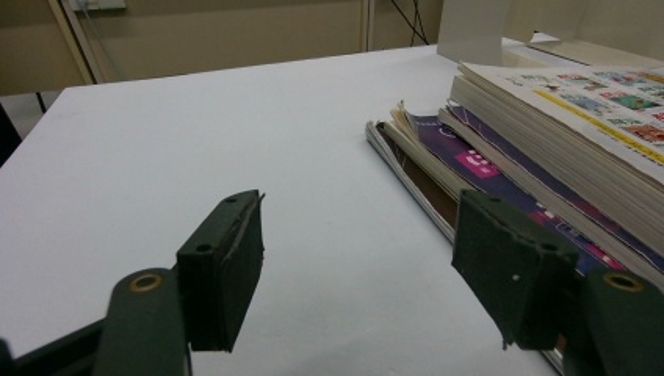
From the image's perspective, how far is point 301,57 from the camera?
1.582 meters

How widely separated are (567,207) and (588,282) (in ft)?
0.392

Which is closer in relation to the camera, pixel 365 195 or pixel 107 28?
pixel 365 195

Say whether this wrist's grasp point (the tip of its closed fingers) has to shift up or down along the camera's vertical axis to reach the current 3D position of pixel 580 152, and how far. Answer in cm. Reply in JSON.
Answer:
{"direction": "up", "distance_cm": 2.5}

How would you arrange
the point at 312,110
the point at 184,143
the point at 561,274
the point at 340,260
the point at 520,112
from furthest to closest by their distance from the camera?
the point at 312,110 → the point at 184,143 → the point at 520,112 → the point at 340,260 → the point at 561,274

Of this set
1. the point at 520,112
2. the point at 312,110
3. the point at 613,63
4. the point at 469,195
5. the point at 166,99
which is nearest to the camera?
the point at 469,195

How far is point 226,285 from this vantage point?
0.072m

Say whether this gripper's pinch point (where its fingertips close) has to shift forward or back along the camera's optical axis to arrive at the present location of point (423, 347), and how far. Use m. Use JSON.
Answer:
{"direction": "forward", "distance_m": 0.019}

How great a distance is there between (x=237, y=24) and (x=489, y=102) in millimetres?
1412

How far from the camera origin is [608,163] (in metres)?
0.156

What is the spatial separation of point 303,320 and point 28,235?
162 millimetres

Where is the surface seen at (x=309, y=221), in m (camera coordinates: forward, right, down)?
(0.192, -0.013, 0.019)

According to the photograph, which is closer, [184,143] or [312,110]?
[184,143]

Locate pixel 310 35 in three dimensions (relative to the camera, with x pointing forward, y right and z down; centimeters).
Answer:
(153.7, -9.5, -69.5)

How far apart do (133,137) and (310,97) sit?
15.9cm

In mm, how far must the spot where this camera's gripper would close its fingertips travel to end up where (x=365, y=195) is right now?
97

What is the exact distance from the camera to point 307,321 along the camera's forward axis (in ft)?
0.466

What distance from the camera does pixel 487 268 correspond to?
0.281ft

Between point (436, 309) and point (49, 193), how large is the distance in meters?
0.241

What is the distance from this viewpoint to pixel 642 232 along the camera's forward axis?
5.61 inches

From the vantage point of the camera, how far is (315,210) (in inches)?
7.83

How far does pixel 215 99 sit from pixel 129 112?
0.257 ft

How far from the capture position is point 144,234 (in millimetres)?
185

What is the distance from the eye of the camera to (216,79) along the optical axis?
1.263 feet

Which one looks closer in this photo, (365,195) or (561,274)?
(561,274)

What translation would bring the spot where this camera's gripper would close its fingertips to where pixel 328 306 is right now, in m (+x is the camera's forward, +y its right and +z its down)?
(0.035, -0.011, 0.044)

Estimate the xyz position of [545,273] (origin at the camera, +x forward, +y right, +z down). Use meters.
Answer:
(0.068, 0.043, 0.017)
